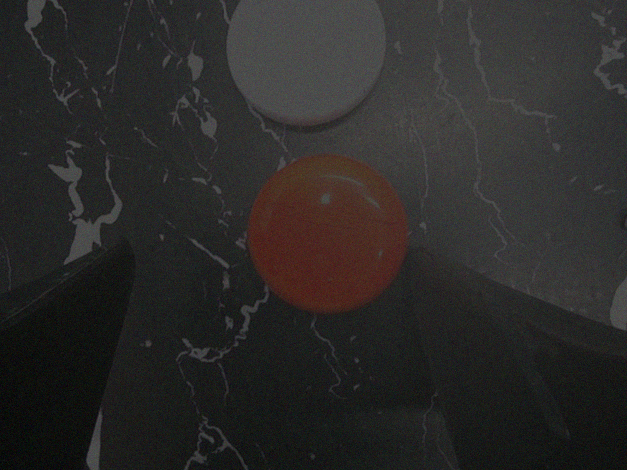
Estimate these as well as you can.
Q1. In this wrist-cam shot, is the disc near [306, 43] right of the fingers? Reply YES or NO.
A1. YES.

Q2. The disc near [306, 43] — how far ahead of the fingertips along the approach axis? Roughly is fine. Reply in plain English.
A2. Around 2in to go.

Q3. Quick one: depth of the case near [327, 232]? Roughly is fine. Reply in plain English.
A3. Its depth is about 5in.

